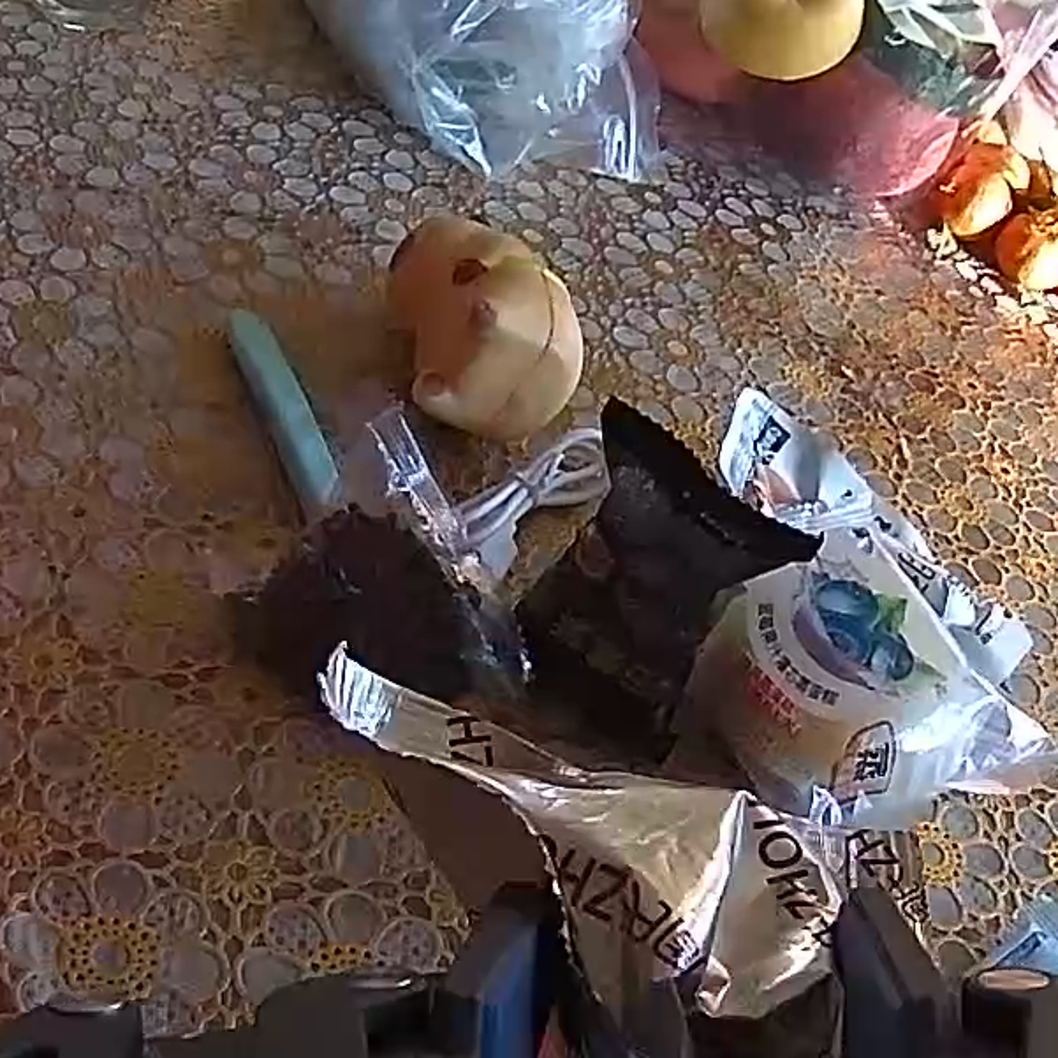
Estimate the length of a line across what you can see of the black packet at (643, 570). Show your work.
Real size ≈ 6.5 cm
Edge pixels: (552, 695), (714, 473)
Size in pixels = √((714 - 552)² + (695 - 473)²) = 275 px
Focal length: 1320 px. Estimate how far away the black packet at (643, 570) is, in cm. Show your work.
Depth = focal length × real size / size in pixels = 1320 × 6.5 / 275 = 31.2 cm
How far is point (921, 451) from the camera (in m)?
0.44
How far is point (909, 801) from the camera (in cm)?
30.0
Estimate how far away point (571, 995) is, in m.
0.13
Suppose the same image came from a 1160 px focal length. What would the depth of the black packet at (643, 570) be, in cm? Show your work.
Depth = focal length × real size / size in pixels = 1160 × 6.5 / 275 = 27.4 cm
